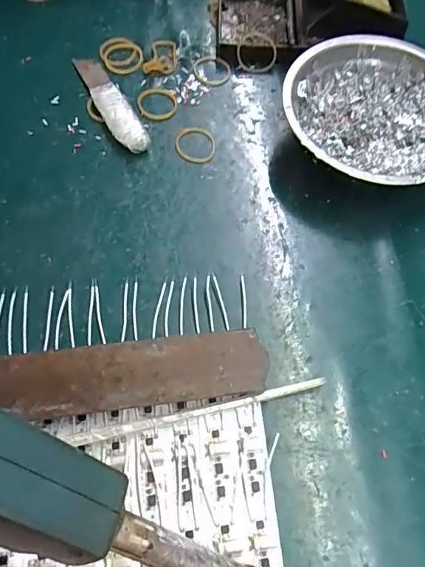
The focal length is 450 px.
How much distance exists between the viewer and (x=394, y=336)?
0.267 m

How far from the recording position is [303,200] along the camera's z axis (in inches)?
11.86

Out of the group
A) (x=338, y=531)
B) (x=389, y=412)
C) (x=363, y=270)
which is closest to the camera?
(x=338, y=531)

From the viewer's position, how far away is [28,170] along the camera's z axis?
0.313 metres

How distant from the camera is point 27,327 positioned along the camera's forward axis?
26.7 centimetres

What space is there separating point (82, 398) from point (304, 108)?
0.233 m

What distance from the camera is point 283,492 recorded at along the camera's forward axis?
0.234 metres

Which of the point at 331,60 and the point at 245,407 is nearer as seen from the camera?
the point at 245,407

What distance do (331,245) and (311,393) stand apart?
3.83 inches

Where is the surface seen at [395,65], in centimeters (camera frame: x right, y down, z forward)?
(12.9, -15.4, 31.1)

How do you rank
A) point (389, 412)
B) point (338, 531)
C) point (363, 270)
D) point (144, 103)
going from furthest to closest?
point (144, 103)
point (363, 270)
point (389, 412)
point (338, 531)

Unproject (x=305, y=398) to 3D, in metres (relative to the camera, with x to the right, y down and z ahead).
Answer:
(0.053, 0.065, 0.251)

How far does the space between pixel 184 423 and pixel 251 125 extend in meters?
0.212

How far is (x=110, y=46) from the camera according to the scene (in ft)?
1.129

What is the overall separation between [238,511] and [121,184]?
0.212 metres

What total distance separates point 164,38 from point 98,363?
0.260 metres

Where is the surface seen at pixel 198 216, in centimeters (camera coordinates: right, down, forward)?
(-0.9, -4.5, 29.8)

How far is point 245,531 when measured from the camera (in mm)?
224

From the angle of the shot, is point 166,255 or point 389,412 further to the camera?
point 166,255

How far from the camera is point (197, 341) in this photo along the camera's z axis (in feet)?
0.786

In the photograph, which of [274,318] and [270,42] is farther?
[270,42]

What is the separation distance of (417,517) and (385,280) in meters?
0.135

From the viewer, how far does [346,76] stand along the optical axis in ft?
1.042
